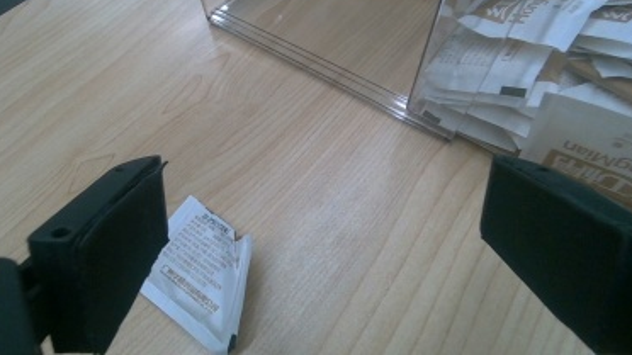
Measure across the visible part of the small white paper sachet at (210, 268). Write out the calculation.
Real size ≈ 4.5 cm
Edges: (175, 320), (235, 234)
Size in pixels = √((235 - 175)² + (320 - 234)²) = 105 px
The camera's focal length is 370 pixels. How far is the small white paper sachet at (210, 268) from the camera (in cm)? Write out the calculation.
Depth = focal length × real size / size in pixels = 370 × 4.5 / 105 = 15.9 cm
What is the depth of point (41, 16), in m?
0.29
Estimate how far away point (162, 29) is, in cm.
26.9
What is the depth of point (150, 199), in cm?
8.6
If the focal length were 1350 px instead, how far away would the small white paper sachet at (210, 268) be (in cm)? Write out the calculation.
Depth = focal length × real size / size in pixels = 1350 × 4.5 / 105 = 57.9 cm
